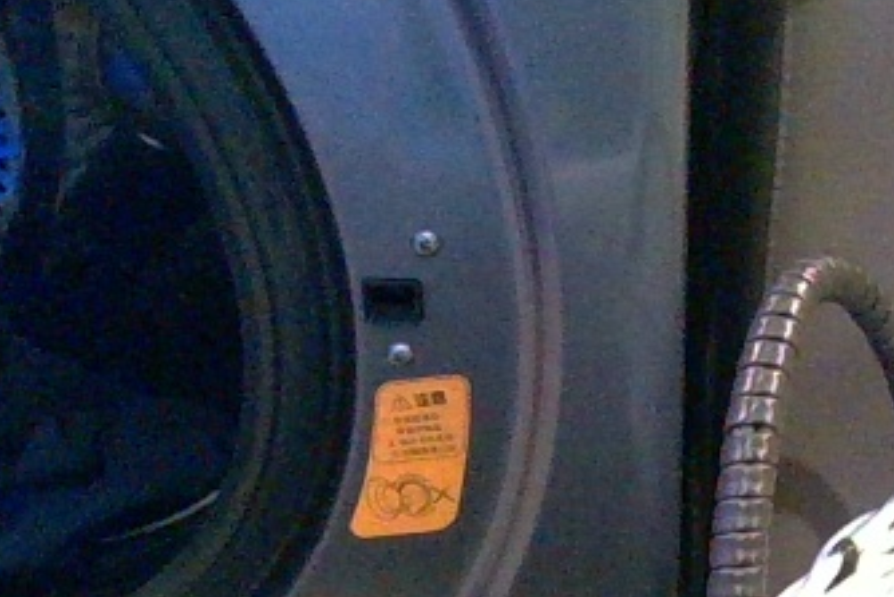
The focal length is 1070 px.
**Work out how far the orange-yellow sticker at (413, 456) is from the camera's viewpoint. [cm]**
about 35.5 centimetres

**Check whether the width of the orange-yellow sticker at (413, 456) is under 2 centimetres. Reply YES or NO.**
NO

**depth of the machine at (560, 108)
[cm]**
about 29.4 centimetres

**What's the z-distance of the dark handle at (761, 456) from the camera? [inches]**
about 8.1 inches

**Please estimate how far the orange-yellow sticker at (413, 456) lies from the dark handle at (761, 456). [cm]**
about 17.4 centimetres

